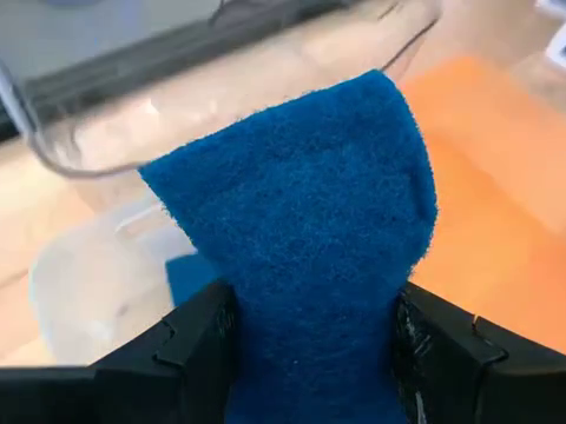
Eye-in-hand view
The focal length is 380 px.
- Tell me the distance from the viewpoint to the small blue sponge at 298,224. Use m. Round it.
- Around 0.09 m.
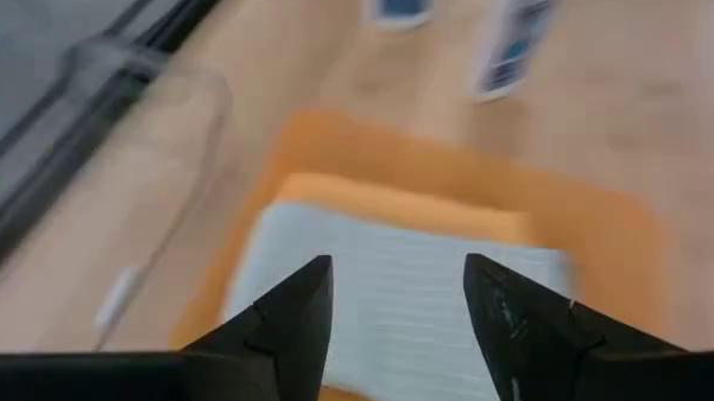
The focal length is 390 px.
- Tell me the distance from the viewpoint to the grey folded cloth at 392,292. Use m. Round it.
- Around 0.21 m.
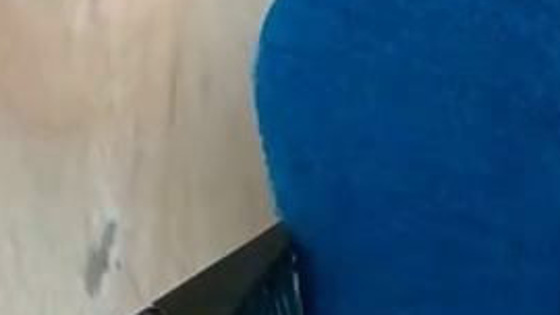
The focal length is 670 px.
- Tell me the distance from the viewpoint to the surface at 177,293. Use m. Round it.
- Around 0.08 m.
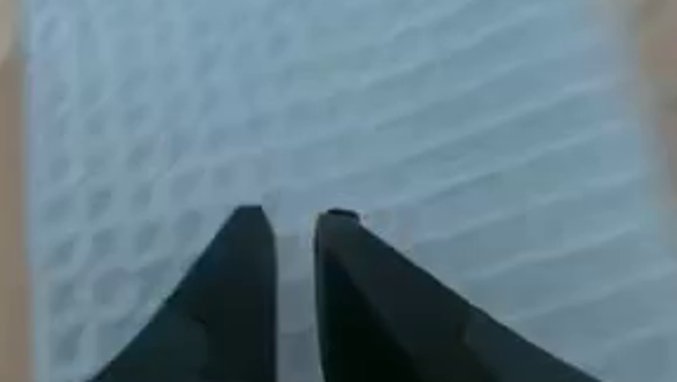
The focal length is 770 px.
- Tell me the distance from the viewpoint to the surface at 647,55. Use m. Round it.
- Around 0.15 m.
